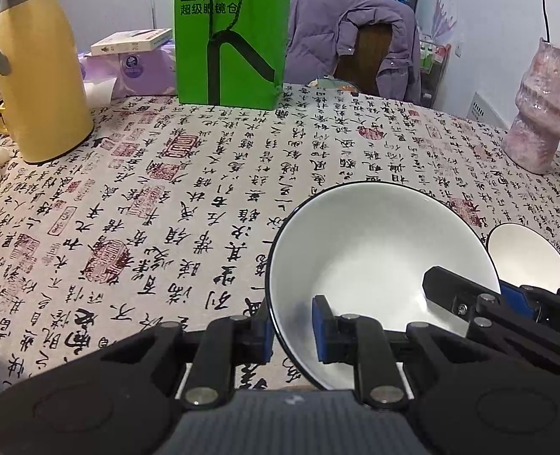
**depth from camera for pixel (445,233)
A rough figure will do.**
154 mm

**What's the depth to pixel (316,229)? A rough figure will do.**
157 mm

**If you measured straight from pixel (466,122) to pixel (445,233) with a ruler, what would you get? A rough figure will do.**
540 mm

